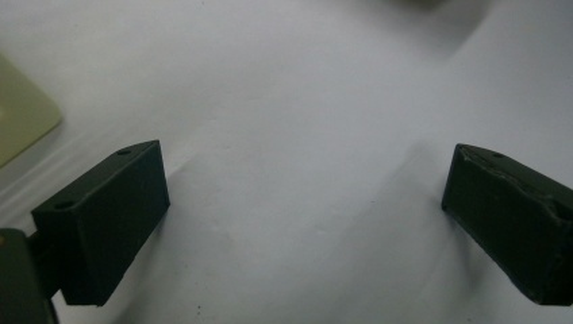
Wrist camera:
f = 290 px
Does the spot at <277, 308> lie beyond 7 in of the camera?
no
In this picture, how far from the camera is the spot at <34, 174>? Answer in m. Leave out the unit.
0.099
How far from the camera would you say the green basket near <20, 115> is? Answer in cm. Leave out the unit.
9.5
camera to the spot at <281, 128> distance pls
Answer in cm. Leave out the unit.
10.9
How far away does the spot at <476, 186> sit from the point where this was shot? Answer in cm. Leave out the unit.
7.2
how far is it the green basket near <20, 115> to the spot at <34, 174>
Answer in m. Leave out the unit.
0.020
